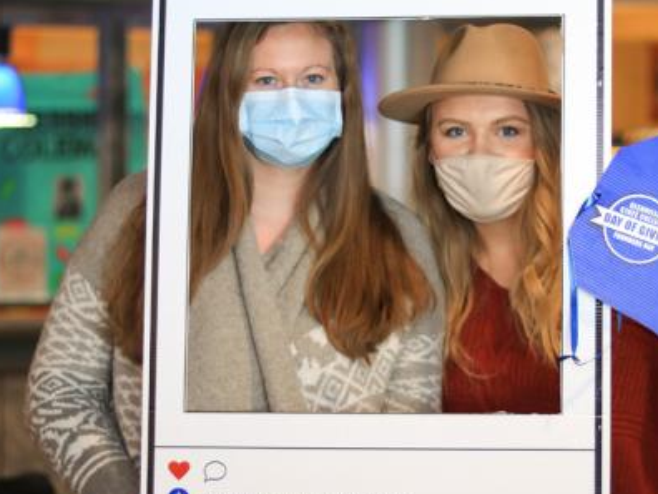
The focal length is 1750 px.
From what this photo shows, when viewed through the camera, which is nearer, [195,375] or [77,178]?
[195,375]

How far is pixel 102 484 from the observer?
237 centimetres

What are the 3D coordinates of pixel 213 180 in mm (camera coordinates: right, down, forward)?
(-141, -81, 2141)

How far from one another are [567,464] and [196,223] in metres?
0.53

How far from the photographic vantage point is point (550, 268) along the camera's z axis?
208 centimetres

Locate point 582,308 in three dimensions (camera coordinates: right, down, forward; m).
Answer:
(0.30, 0.07, 2.05)

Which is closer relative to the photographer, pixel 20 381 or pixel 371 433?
pixel 371 433

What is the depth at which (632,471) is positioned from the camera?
7.87 ft

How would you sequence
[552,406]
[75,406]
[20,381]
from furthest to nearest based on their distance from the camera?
1. [20,381]
2. [75,406]
3. [552,406]

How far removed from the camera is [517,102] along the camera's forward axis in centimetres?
213

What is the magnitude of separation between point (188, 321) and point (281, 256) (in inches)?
5.8

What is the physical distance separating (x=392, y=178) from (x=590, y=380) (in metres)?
0.38

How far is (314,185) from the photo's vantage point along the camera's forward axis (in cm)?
220

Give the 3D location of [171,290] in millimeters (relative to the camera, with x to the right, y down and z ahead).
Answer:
(-190, 52, 2113)

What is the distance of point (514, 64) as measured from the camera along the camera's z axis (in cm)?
209

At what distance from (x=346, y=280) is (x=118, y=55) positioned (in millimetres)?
8786

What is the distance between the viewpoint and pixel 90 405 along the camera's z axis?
95.8 inches

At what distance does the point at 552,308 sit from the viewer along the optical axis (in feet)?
6.81

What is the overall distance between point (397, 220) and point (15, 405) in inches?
285

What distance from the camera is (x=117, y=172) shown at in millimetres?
10808

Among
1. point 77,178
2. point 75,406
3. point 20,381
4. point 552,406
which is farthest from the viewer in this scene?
point 77,178

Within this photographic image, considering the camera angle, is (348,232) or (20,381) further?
(20,381)

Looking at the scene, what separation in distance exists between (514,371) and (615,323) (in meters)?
0.16
